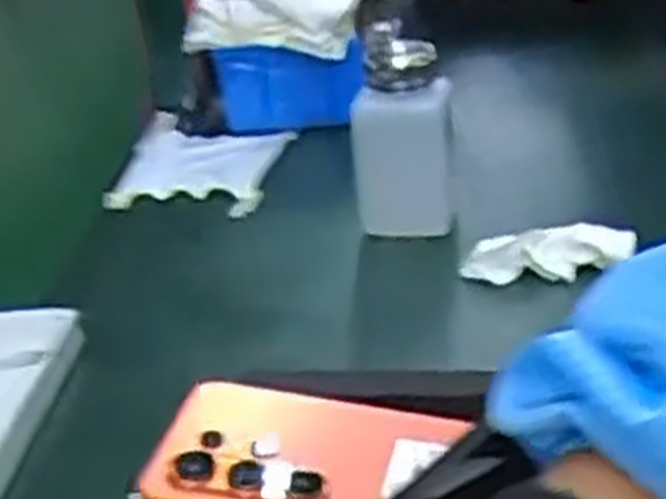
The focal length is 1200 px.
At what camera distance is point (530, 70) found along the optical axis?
3.104ft

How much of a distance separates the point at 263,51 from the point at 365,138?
0.191 metres

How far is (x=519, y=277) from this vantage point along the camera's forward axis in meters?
0.641

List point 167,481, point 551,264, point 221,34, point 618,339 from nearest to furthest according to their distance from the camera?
point 618,339 < point 167,481 < point 551,264 < point 221,34

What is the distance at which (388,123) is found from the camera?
660mm

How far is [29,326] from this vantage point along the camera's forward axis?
58.5 centimetres

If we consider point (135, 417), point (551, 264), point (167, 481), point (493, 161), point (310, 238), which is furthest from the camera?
point (493, 161)

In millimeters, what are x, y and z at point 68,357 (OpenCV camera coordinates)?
(-123, 51, 570)

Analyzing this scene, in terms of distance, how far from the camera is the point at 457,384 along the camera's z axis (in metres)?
0.488

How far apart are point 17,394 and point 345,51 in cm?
38.7

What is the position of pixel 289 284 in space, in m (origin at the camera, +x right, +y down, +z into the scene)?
(-0.024, 0.019, 0.666)

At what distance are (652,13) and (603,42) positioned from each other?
59mm

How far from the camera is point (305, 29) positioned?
2.709 ft

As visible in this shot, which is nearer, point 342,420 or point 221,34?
point 342,420

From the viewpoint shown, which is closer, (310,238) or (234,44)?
(310,238)

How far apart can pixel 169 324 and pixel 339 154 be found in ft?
0.847

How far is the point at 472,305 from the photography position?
628 millimetres

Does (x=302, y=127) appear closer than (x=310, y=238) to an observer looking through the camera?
No

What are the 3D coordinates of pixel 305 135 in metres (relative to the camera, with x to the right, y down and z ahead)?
(-0.019, -0.080, 0.850)

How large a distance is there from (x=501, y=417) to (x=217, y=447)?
142mm

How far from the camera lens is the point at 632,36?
1004mm

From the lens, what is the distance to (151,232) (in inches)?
27.87

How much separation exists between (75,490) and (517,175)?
0.550 m
